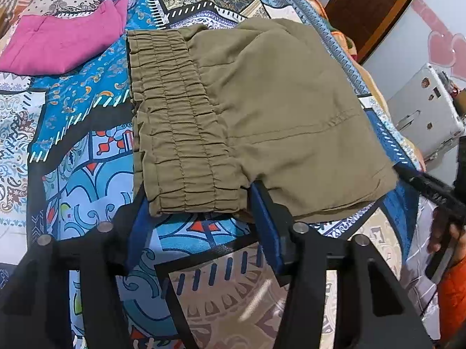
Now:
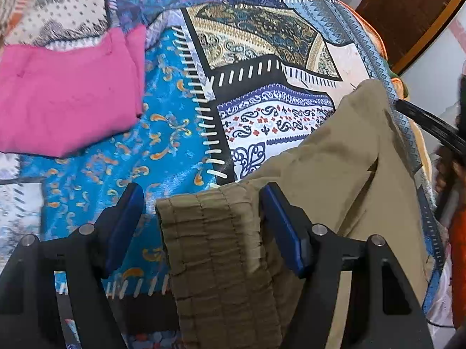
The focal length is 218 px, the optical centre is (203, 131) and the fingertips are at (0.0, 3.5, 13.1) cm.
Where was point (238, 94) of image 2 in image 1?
[183, 18]
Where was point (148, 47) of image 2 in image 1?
[129, 8]
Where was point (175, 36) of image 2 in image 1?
out of view
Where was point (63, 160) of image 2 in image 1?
[64, 77]
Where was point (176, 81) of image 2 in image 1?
[146, 19]
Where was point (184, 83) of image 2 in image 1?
[151, 19]
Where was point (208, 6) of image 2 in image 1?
out of view
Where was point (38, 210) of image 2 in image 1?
[40, 106]
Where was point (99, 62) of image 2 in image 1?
[95, 18]
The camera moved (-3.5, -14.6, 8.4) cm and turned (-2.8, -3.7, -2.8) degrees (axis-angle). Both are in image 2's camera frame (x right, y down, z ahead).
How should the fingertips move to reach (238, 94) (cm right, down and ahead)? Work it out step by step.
In image 1: (183, 18)
Lens distortion: too large to triangulate
Depth by eye ≈ 19.5 cm
Right of the camera = (x − centre x) × depth ÷ focal length = (238 − 203) × 19.5 ÷ 218 = 3.1 cm
Down from the camera = (y − centre y) × depth ÷ focal length = (94 − 131) × 19.5 ÷ 218 = -3.3 cm
Offset = (right, down, depth) − fingertips = (3.1, -3.3, 19.5) − (0.0, 3.5, 13.1) = (3.1, -6.8, 6.4) cm
Would the fingertips close on that exact spot? no
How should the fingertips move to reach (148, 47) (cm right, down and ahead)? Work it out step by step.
In image 1: (129, 8)
Lens distortion: too large to triangulate
Depth by eye ≈ 24.9 cm
Right of the camera ≈ -6.8 cm
Down from the camera ≈ -10.5 cm
Offset = (right, down, depth) − fingertips = (-6.8, -10.5, 24.9) − (0.0, 3.5, 13.1) = (-6.8, -14.0, 11.8) cm
Would the fingertips close on that exact spot? no
